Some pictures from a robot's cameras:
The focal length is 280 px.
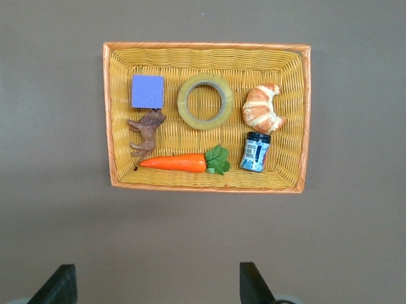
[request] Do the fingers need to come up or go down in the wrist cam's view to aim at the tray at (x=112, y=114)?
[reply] Up
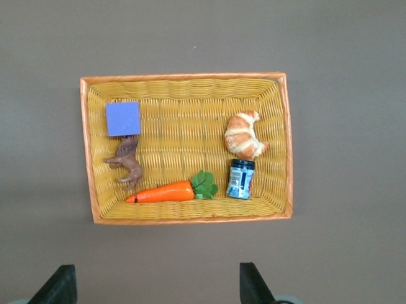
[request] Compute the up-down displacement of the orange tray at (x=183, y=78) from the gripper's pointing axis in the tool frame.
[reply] Up 18.3 cm
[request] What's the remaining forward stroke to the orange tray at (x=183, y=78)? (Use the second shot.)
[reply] ~37.9 cm
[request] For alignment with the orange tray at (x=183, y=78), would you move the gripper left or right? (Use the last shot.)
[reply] Right
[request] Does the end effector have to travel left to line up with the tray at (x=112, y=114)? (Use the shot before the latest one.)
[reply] Yep
